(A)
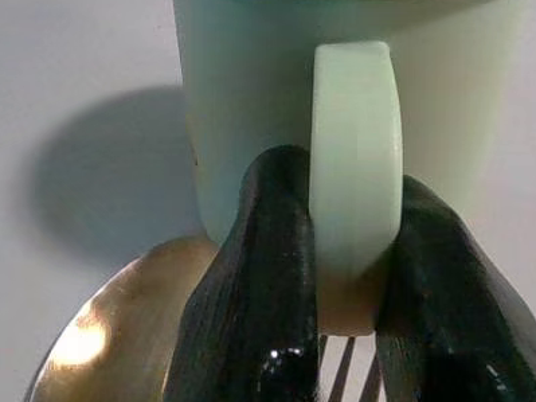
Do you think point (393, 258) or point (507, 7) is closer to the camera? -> Point (393, 258)
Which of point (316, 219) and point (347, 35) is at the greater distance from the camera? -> Point (347, 35)
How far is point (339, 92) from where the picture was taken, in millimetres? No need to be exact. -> 79 millimeters
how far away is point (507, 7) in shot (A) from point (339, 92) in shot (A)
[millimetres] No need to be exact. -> 54 millimeters
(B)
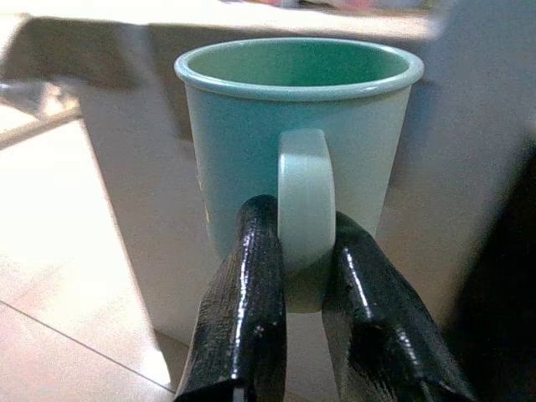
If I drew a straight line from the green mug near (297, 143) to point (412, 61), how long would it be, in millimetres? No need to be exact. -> 61 millimeters
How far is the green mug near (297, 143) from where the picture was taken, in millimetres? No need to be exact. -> 86 millimeters
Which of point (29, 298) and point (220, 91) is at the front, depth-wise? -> Point (220, 91)
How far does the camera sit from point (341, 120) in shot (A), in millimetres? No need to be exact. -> 74 millimeters
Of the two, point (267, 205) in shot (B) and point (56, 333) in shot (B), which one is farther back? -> Point (56, 333) in shot (B)
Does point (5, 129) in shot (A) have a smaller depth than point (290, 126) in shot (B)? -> No
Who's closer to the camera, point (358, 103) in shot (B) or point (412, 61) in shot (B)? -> Point (358, 103) in shot (B)
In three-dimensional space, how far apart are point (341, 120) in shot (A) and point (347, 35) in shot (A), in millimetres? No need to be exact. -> 29 millimeters
